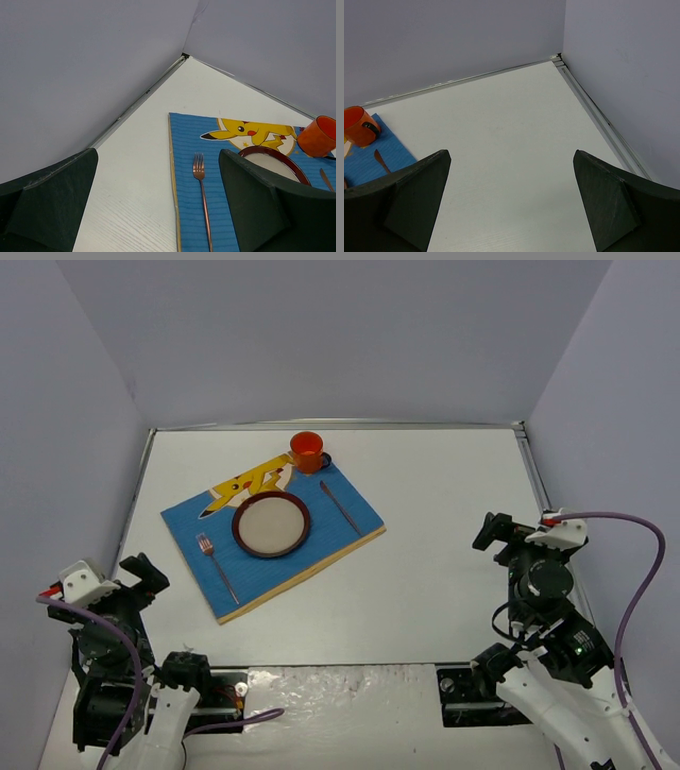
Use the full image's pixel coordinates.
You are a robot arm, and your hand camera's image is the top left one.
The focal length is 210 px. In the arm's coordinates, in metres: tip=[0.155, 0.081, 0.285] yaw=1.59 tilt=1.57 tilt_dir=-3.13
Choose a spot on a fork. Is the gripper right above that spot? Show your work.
Fork: at (198, 169)
Going straight down, the gripper lands at: (133, 236)
Gap right in the picture ~ 0.133 m
Gap up in the picture ~ 0.140 m
Picture right, in the arm's axes = (cos(yaw), sin(yaw)) = (cos(1.59), sin(1.59)) = (-0.019, 1.000)
Picture up, in the arm's axes = (-sin(yaw), cos(yaw)) = (-1.000, -0.019)
Move = gap right * picture right + gap up * picture up = 0.133 * (-0.019, 1.000) + 0.140 * (-1.000, -0.019) = (-0.143, 0.130) m
New position = tip + move = (0.155, 0.081) + (-0.143, 0.130) = (0.012, 0.211) m
Length of the move = sqrt((-0.143)**2 + 0.130**2) = 0.193 m
Lined up (within 0.02 m)? 0.193 >= 0.02, so no
